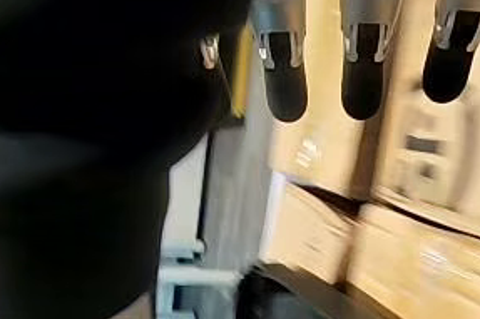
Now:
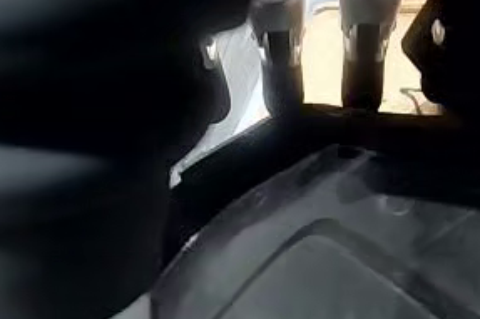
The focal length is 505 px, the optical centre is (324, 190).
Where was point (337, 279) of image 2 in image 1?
out of view
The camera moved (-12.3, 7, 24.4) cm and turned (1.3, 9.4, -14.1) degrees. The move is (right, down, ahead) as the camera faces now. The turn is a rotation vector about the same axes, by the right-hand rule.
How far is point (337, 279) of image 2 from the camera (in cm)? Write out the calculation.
In image 1: out of view, so can't triangulate
Estimated depth ≈ 13.0 cm
